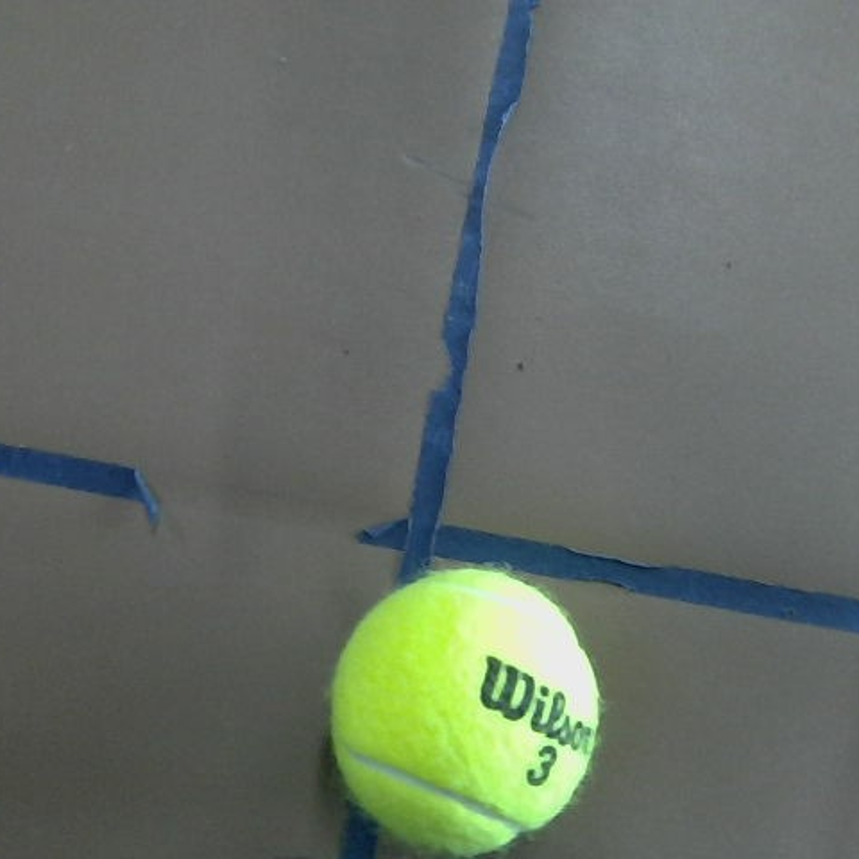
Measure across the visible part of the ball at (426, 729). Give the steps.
Actual size ≈ 6.5 cm
Opposite edges: (341, 772), (582, 652)
Size in pixels = √((582 - 341)² + (772 - 652)²) = 269 px
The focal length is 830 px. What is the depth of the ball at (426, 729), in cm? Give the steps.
Distance = focal length × actual size / size in pixels = 830 × 6.5 / 269 = 20.1 cm
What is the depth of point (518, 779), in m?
0.188
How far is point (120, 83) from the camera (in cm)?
27.6
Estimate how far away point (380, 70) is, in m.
0.274
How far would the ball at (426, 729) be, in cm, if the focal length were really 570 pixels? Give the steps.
Distance = focal length × actual size / size in pixels = 570 × 6.5 / 269 = 13.8 cm
